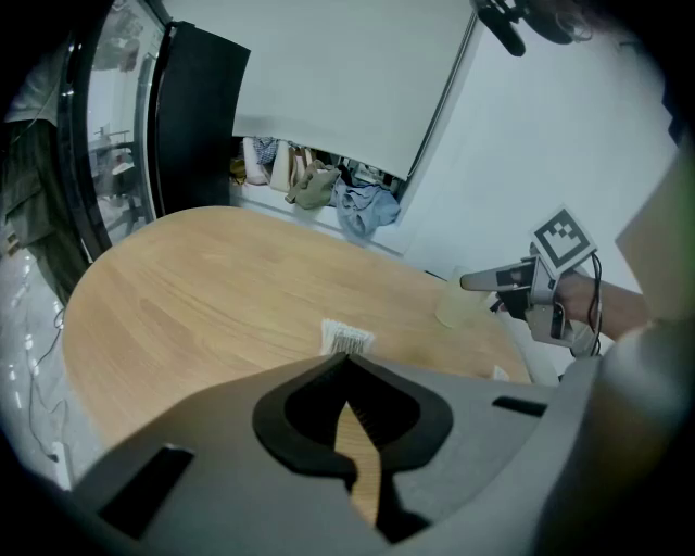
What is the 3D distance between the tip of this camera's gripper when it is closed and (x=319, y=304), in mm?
142

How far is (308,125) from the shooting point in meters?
0.69

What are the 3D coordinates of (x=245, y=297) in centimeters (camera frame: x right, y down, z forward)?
(-14.4, 3.2, 20.8)

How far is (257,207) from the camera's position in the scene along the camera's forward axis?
2.671 ft

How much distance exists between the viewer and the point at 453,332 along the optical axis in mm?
285

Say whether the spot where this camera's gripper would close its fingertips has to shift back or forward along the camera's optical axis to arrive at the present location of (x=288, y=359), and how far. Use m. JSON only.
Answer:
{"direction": "forward", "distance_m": 0.058}

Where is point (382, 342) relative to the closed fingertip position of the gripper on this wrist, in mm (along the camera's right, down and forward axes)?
(42, 46, 115)

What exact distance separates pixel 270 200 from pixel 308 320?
2.637ft

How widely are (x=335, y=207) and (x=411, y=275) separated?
0.54 meters

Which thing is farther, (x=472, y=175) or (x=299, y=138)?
(x=299, y=138)

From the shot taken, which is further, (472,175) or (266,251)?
(472,175)

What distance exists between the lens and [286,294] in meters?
0.23

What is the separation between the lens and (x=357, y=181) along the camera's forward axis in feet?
3.75

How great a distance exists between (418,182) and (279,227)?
647 mm

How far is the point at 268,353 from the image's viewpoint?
165 millimetres

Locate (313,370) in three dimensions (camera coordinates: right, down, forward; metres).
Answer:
(-0.019, 0.052, 0.080)

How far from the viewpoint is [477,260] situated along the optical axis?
775mm

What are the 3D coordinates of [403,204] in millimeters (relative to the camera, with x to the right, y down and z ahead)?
(286, -364, 789)

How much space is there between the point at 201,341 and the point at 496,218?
1100mm

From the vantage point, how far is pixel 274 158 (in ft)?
2.17

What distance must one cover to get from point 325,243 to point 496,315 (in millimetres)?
605

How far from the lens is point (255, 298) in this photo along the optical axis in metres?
0.21

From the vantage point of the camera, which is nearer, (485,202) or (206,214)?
(206,214)

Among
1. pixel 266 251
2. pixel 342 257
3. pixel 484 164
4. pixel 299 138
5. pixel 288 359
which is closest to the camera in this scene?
pixel 288 359

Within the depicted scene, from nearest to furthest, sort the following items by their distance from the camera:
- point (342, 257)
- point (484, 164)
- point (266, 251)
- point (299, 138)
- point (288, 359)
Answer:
point (288, 359), point (266, 251), point (342, 257), point (484, 164), point (299, 138)

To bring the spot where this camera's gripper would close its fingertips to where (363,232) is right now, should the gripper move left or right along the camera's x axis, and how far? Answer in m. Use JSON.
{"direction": "right", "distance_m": 0.061}

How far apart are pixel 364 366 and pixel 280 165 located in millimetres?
889
